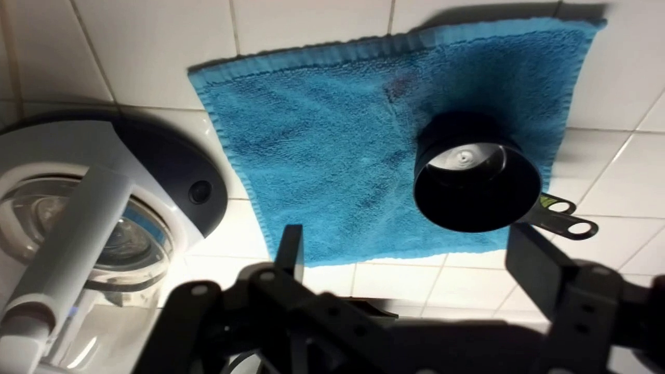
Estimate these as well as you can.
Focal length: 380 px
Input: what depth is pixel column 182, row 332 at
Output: 9.1 cm.
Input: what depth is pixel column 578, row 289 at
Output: 10.0 cm.
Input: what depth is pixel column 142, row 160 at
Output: 32.2 cm.
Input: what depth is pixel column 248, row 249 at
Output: 46.8 cm.
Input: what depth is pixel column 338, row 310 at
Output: 9.2 cm.
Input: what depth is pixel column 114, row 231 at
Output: 35.8 cm.
